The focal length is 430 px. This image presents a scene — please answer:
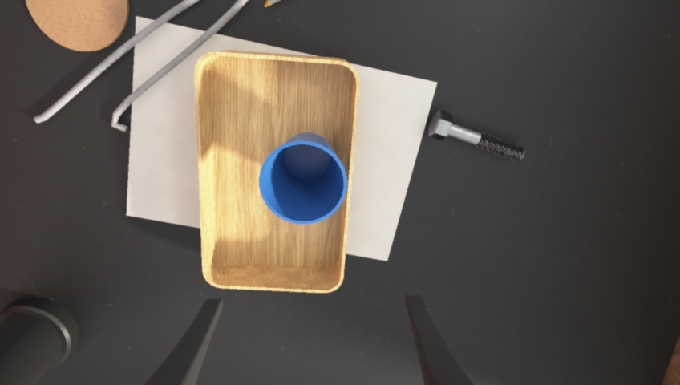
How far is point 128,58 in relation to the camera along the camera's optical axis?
0.42m

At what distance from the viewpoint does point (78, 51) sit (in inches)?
16.25

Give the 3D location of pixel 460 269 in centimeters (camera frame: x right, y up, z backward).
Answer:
(14.2, -9.0, -50.7)

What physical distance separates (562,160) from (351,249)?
0.25 m

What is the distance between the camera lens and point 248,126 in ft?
1.44

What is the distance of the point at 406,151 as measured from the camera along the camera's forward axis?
0.45 m

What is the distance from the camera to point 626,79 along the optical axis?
1.432 feet

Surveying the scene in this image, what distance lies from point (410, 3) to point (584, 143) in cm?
23.7

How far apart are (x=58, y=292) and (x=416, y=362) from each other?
0.44 metres

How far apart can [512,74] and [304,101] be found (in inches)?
8.29

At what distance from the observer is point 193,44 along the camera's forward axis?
406mm

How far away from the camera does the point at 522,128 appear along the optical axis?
45.1 centimetres

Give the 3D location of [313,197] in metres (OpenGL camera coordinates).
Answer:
(-0.026, -0.005, -0.418)

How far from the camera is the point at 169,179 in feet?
1.50

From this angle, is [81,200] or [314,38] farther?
[81,200]

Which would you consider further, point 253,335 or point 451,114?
point 253,335

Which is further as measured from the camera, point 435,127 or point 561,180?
point 561,180

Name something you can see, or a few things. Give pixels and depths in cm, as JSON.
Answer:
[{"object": "bolt", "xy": [471, 136], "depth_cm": 43.2}, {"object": "bin", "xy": [237, 150], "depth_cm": 44.6}, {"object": "cup", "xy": [303, 180], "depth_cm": 45.3}]
